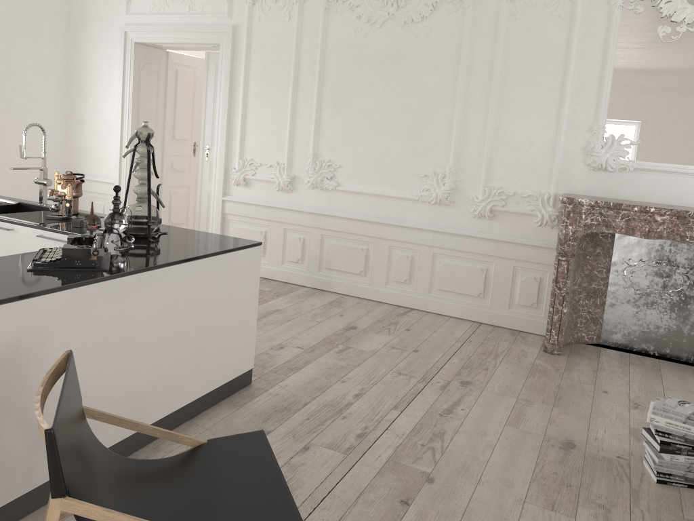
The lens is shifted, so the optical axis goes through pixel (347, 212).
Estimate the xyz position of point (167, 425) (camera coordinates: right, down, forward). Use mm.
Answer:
(-901, 1066, 3000)

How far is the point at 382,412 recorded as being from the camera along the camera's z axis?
3453mm

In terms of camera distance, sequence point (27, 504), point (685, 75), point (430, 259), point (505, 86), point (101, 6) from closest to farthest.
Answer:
point (27, 504)
point (685, 75)
point (505, 86)
point (430, 259)
point (101, 6)

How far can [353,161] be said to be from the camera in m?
5.81

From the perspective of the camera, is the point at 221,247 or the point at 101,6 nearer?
the point at 221,247

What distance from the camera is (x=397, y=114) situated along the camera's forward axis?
5.58 metres

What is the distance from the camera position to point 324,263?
6005 mm

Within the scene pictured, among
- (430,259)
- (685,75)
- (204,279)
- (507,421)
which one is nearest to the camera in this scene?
(204,279)

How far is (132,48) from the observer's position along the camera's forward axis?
6.87 m

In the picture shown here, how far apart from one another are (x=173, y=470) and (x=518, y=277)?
12.5ft

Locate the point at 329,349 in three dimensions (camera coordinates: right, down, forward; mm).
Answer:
(-126, 1003, 4385)

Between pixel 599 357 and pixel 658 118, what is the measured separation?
1.93 metres

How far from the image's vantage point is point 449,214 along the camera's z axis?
544cm

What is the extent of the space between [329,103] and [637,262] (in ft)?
10.2

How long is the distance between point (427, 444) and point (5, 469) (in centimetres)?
193

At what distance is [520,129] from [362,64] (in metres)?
1.60

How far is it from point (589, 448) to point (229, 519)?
2.23m

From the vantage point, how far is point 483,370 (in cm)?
425

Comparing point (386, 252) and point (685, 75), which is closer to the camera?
point (685, 75)

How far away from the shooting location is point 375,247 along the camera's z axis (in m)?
5.77

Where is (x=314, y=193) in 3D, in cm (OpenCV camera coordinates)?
(-33, -20, 601)

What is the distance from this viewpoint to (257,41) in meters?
6.16

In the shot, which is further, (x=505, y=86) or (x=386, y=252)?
(x=386, y=252)
